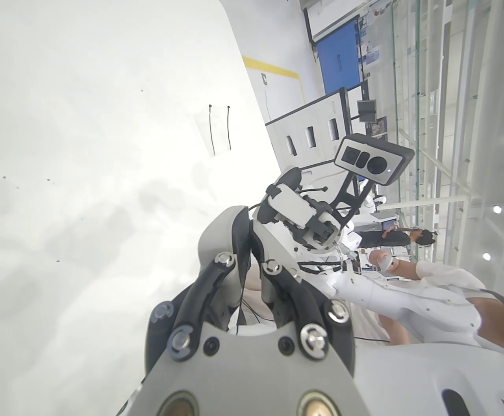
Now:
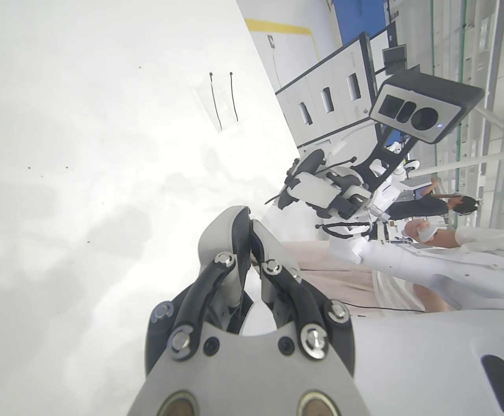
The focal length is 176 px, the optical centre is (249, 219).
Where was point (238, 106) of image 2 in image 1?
[231, 136]
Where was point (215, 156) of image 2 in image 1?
[205, 178]
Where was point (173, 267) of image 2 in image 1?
[149, 289]
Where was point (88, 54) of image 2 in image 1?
[93, 72]
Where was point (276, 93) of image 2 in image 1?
[266, 125]
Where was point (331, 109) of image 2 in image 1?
[314, 145]
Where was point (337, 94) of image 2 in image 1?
[319, 134]
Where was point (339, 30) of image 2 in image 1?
[322, 79]
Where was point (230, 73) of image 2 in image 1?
[228, 107]
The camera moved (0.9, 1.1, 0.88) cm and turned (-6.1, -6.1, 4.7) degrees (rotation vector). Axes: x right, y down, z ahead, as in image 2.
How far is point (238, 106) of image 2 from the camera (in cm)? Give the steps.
In image 1: (231, 136)
Lens distortion: small
With the camera's turn undone = (231, 136) rotated by (6.1, 6.1, -4.7) degrees = (241, 114)
Disparity in y = 114 - 106 = 8 px, too small to triangulate
Estimated depth ≈ 44.5 cm
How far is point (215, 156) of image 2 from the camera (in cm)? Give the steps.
In image 1: (205, 178)
Lens distortion: small
With the camera's turn undone = (205, 178) rotated by (6.1, 6.1, -4.7) degrees = (219, 162)
Disparity in y = 162 - 156 = 6 px, too small to triangulate
Estimated depth ≈ 37.3 cm
